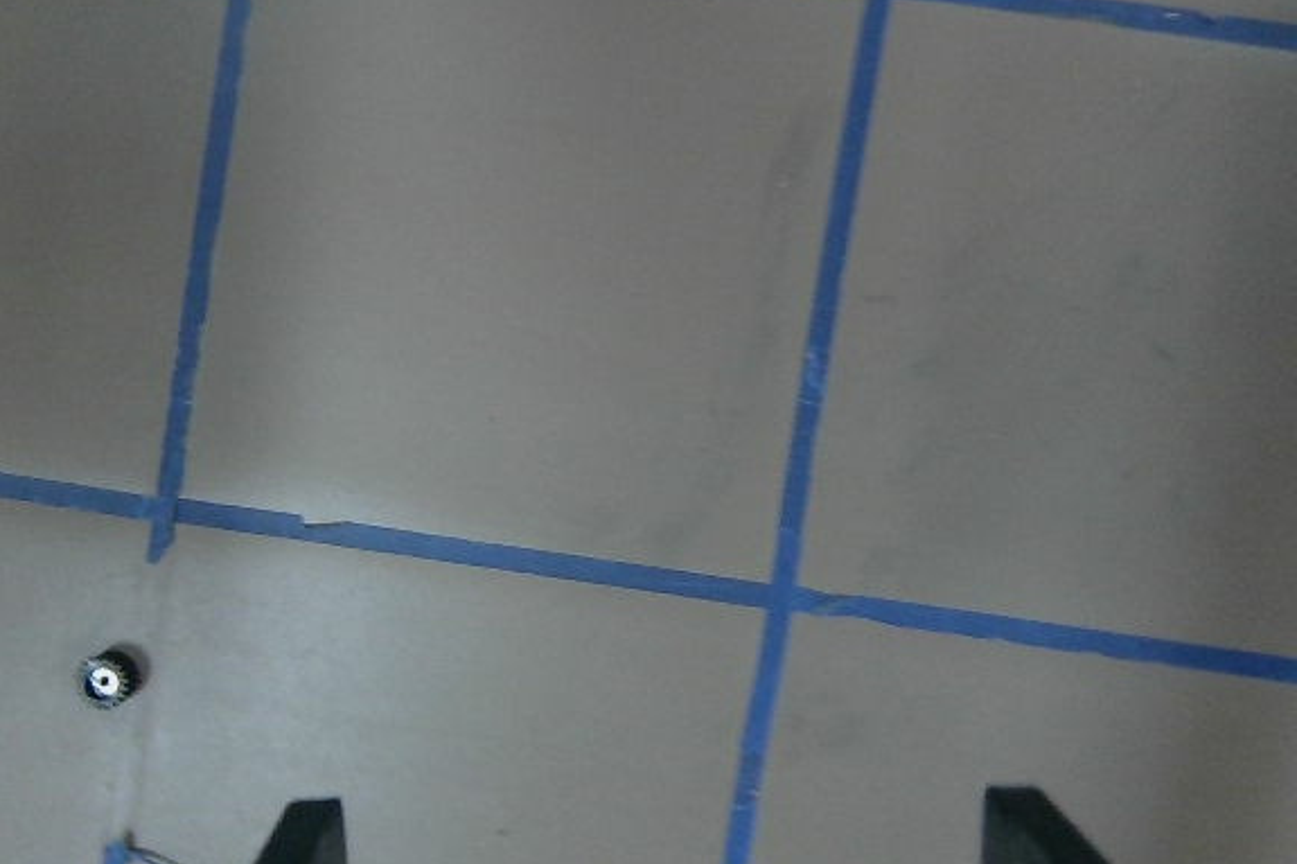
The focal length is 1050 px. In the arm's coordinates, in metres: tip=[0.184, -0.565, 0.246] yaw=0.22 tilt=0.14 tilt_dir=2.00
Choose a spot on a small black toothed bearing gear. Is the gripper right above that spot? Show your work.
Small black toothed bearing gear: pixel (111, 675)
Where the gripper would land: (632, 600)
Offset right in the image: about -0.208 m
Offset up in the image: about -0.025 m
Image right, in the arm's axes = (cos(yaw), sin(yaw)) = (cos(0.22), sin(0.22)) = (0.976, 0.218)
Image up, in the arm's axes = (-sin(yaw), cos(yaw)) = (-0.218, 0.976)
Move = offset right * image right + offset up * image up = -0.208 * (0.976, 0.218) + (-0.025) * (-0.218, 0.976) = (-0.198, -0.070) m
New position = tip + move = (0.184, -0.565) + (-0.198, -0.070) = (-0.014, -0.635) m
Distance to move = sqrt((-0.198)^2 + (-0.070)^2) = 0.210 m
Lined up (within 0.02 m)? 0.210 >= 0.02, so no
